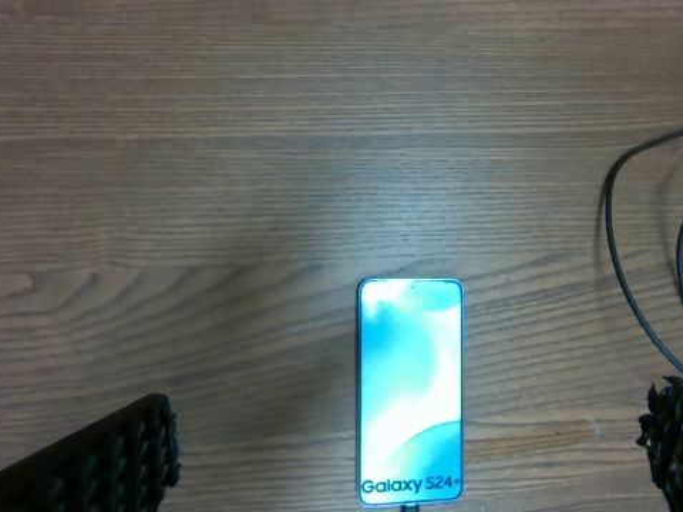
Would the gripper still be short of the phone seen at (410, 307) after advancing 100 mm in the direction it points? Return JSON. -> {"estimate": true}
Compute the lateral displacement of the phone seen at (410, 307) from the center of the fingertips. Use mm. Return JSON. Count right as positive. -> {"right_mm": 7}
